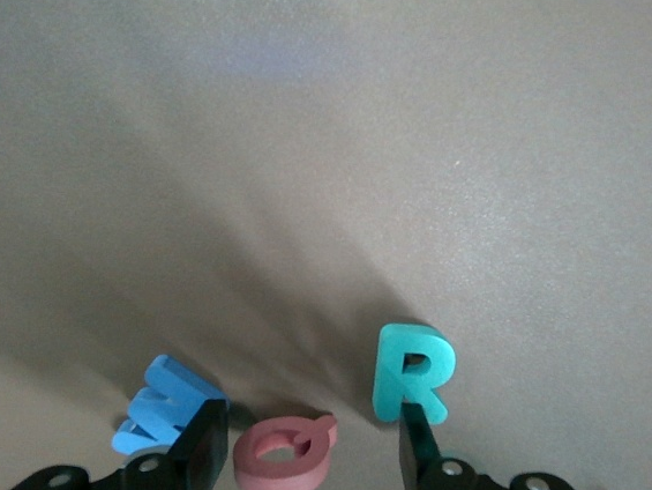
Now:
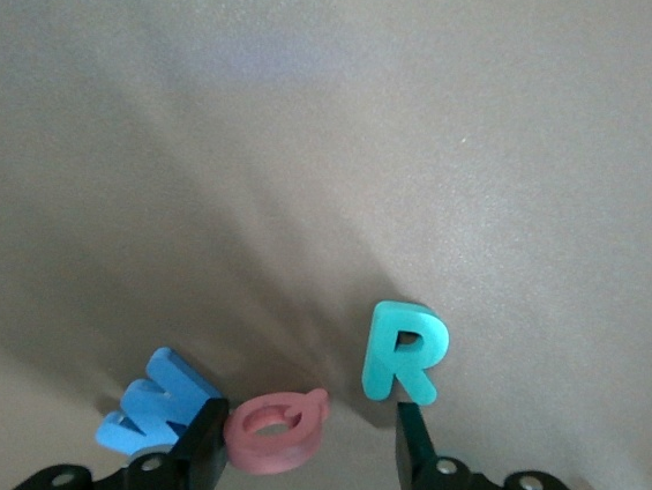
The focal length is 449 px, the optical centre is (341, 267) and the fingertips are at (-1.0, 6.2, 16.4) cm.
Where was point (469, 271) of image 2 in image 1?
[471, 289]
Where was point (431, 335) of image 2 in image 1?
[437, 356]
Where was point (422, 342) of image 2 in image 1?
[429, 363]
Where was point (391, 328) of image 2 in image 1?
[398, 351]
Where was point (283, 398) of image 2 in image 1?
[292, 422]
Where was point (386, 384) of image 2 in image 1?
[395, 404]
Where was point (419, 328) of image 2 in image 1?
[425, 350]
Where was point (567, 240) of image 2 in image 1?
[568, 254]
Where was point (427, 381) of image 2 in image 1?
[437, 400]
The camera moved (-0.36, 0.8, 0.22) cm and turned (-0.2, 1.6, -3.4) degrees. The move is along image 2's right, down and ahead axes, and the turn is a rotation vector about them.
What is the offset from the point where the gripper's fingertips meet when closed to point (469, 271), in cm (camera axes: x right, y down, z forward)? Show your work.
Match in image 1: (471, 289)
Lens distortion: small
With the camera's turn undone = (471, 289) rotated by (0.2, -1.6, 3.4) degrees = (456, 295)
Shift in y = 295 - 271 = 24 px
Pixels from centre = 295 - 267 = 28 px
Depth = (focal length · move down - pixels from centre · move ahead) / shift = (449 · 0.8 - 28 · 0.22) / 24 = (359.2 - 6.16) / 24 = 353.04 / 24 = 14.7 cm
Right of the camera = (x - centre x) · depth / focal length = (469 - 341) · 14.7 / 449 = 4.2 cm
Down from the camera = (y - centre y) · depth / focal length = (271 - 267) · 14.7 / 449 = 0.1 cm
From the fingertips = (right, down, depth) - fingertips = (4.2, 0.1, 14.7) - (-1.0, 6.2, 16.4) = (5.2, -6.1, -1.7) cm
Would closing now pinch that exact spot? no
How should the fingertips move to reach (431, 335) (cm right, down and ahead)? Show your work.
Match in image 1: (437, 356)
Lens distortion: small
With the camera's turn undone = (437, 356) rotated by (0.2, -1.6, 3.4) degrees = (419, 359)
Shift in y = 359 - 335 = 24 px
Pixels from centre = 359 - 267 = 92 px
Depth = (focal length · move down - pixels from centre · move ahead) / shift = (449 · 0.8 - 92 · 0.22) / 24 = (359.2 - 20.24) / 24 = 338.96 / 24 = 14.1 cm
Right of the camera = (x - centre x) · depth / focal length = (431 - 341) · 14.1 / 449 = 2.8 cm
Down from the camera = (y - centre y) · depth / focal length = (335 - 267) · 14.1 / 449 = 2.1 cm
From the fingertips = (right, down, depth) - fingertips = (2.8, 2.1, 14.1) - (-1.0, 6.2, 16.4) = (3.8, -4.1, -2.3) cm
Would closing now pinch that exact spot? no
